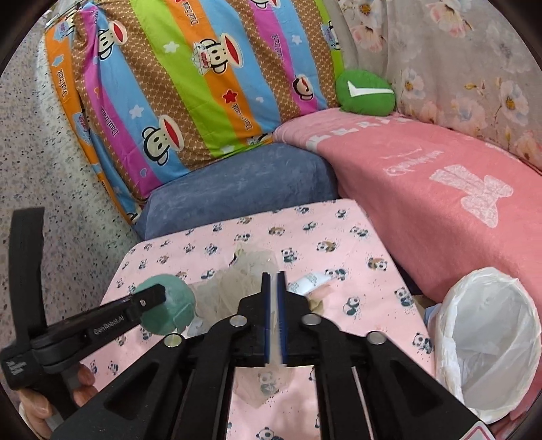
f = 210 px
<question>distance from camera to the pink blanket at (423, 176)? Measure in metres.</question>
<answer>Approximately 0.406 m</answer>
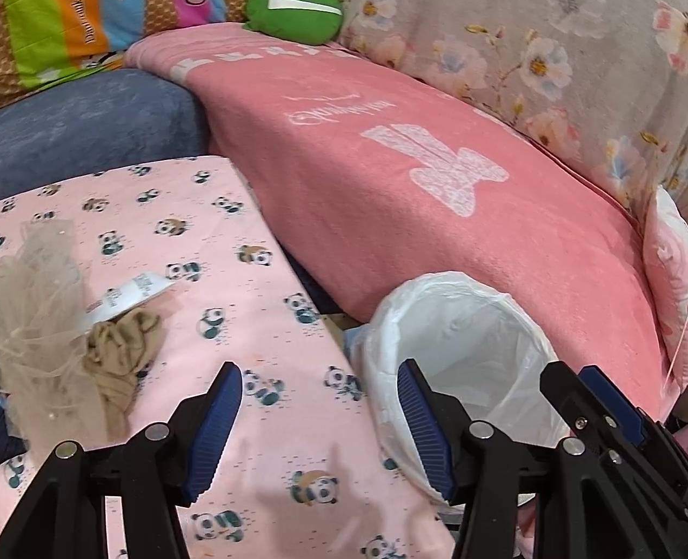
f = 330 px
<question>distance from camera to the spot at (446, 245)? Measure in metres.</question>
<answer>Approximately 0.408 m</answer>
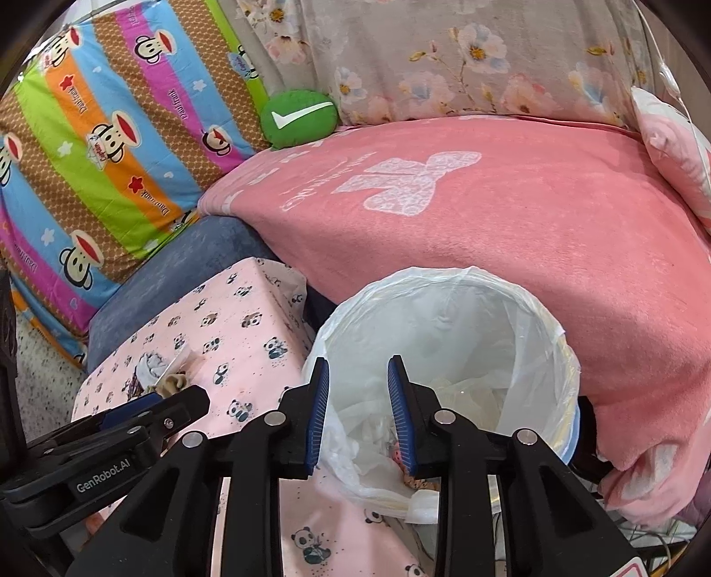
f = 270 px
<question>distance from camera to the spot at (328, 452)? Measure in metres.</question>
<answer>Approximately 0.192 m</answer>
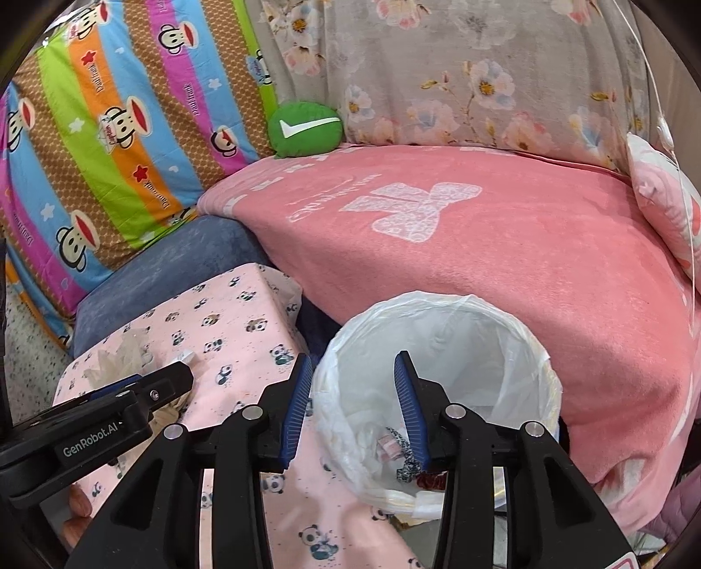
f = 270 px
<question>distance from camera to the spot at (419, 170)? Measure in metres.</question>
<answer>Approximately 0.657 m</answer>
